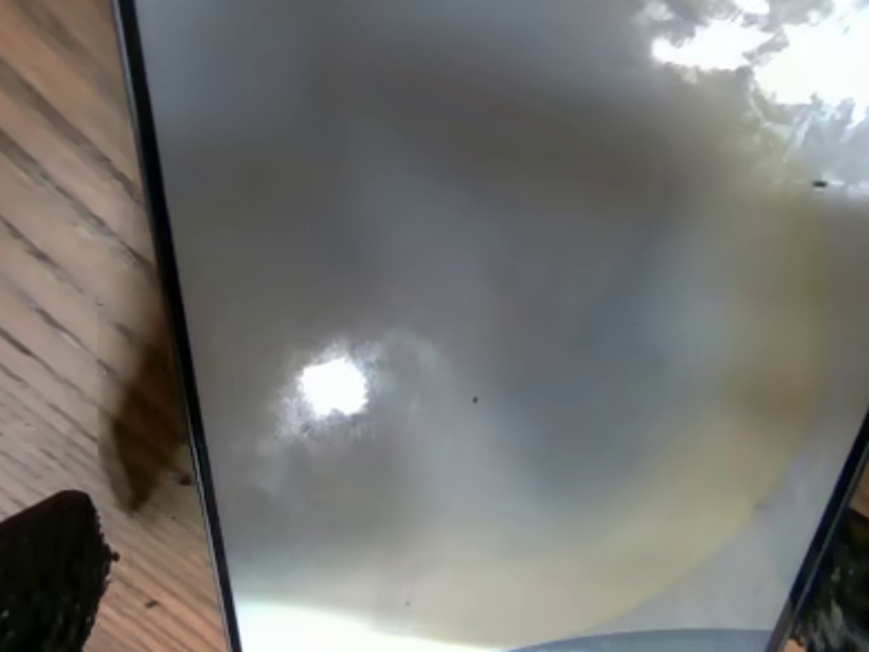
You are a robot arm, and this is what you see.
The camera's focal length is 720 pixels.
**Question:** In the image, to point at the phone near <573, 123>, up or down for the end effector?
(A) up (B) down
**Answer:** A

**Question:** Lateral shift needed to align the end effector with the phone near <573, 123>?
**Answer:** Right by 1.2 centimetres

